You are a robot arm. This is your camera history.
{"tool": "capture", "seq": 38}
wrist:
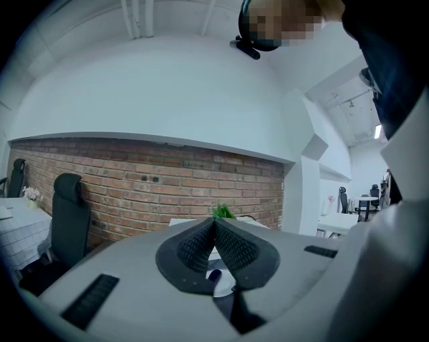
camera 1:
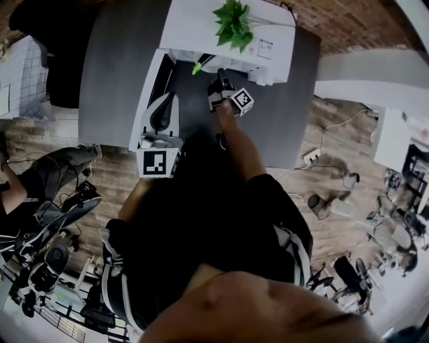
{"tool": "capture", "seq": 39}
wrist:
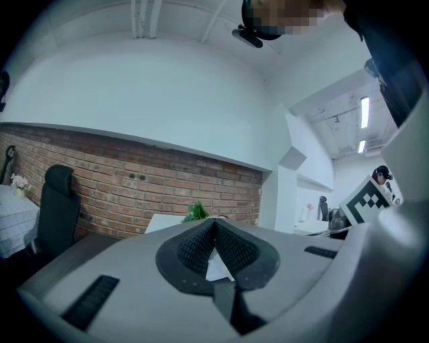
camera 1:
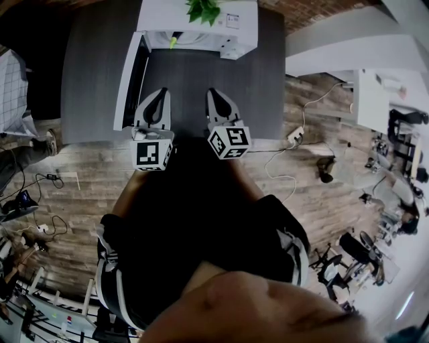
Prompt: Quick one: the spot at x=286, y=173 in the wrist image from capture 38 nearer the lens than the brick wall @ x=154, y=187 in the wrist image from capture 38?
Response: No.

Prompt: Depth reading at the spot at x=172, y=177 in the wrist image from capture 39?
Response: 66.6 cm.

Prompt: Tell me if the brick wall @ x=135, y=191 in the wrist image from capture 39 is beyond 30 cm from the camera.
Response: Yes.

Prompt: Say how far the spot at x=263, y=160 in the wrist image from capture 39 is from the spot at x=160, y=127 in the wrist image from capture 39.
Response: 86.9 cm.

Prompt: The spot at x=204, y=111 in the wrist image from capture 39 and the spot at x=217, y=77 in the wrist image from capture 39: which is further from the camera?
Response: The spot at x=217, y=77 in the wrist image from capture 39.

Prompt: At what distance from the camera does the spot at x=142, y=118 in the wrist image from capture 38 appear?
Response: 44.9 cm.

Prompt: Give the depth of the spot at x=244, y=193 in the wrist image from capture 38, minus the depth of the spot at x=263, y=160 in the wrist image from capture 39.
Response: -16.2 cm.

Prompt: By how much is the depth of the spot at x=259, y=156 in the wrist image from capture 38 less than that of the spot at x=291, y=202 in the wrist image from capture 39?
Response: 19.4 cm.

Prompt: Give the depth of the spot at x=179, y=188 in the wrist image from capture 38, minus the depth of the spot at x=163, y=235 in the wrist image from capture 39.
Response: 52.3 cm.

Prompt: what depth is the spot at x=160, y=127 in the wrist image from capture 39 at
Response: 54.6 cm.

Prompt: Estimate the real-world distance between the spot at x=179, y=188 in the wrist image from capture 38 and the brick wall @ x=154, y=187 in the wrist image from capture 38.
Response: 15.5 cm.

